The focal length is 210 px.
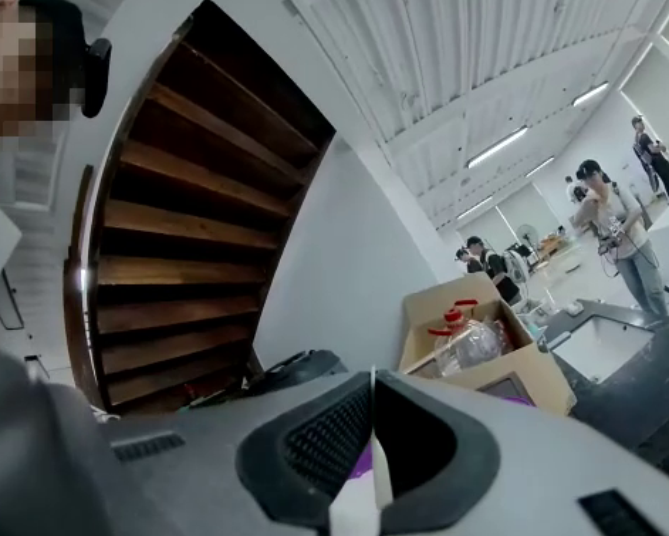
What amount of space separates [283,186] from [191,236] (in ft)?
2.407

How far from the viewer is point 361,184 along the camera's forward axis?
60.71 inches

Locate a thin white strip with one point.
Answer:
(357, 526)

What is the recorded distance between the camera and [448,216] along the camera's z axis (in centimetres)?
425.6

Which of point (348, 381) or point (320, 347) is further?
point (320, 347)

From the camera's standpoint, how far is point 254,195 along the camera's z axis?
4.569 feet

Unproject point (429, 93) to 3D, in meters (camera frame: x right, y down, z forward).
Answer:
(0.841, -1.690, 1.579)

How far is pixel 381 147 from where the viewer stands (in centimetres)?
175.6

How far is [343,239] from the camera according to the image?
5.143ft

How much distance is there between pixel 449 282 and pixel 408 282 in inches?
10.76

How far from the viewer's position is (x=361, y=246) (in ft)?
4.961

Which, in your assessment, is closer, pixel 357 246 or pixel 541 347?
pixel 541 347

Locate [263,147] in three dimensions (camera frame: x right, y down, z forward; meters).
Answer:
(-0.482, -0.778, 1.295)

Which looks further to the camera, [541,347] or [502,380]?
[541,347]

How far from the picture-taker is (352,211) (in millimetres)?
1549

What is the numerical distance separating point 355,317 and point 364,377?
57.81 inches

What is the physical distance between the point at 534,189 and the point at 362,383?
241.78 inches

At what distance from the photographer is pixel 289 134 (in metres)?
1.303
